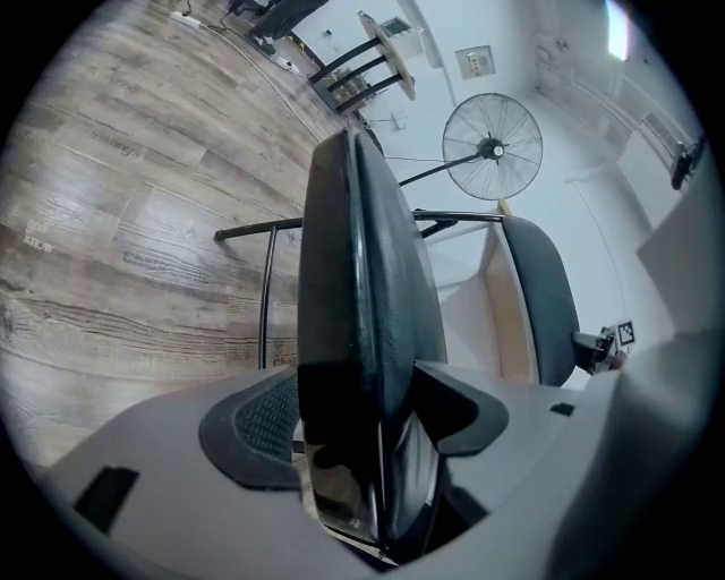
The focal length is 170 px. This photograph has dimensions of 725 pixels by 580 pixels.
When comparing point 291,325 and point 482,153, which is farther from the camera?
point 482,153

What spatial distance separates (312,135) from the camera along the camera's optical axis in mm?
834

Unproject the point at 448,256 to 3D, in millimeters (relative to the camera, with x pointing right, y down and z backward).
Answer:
(856, -287, -1563)

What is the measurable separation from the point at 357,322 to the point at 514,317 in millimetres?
1013

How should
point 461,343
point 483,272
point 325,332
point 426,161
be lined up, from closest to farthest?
point 325,332 < point 483,272 < point 461,343 < point 426,161

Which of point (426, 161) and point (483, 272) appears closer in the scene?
point (483, 272)

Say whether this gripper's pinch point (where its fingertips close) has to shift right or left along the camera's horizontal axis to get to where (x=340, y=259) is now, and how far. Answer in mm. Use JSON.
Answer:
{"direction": "left", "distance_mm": 18}

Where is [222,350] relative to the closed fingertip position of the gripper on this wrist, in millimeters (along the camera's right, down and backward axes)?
(-325, 96, -209)

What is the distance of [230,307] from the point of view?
1.181 ft

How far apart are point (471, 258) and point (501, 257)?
831 millimetres

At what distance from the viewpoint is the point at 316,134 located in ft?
2.872

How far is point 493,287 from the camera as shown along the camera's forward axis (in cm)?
101.7

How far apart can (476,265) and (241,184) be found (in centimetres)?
173.9

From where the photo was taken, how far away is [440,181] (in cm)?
178.5

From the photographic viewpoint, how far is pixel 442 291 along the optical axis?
1526mm

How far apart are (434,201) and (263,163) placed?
1.846m

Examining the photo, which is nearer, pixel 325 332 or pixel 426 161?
pixel 325 332

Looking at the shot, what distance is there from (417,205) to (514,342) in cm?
173.5

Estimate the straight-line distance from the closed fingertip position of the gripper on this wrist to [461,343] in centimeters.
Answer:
157.1

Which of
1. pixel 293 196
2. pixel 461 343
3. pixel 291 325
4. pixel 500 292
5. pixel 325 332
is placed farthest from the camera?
pixel 461 343

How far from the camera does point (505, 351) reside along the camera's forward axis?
942 mm

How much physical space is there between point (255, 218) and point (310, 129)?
2.800 ft

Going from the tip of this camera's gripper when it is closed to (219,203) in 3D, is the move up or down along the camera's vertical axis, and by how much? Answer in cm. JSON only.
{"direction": "up", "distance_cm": 28.2}

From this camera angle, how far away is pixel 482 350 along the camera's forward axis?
1222mm

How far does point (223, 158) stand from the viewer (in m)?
0.376

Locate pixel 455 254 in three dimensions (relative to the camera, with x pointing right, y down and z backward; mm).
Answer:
(924, -306, -1526)

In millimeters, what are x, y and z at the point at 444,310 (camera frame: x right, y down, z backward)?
(774, 233, -1480)
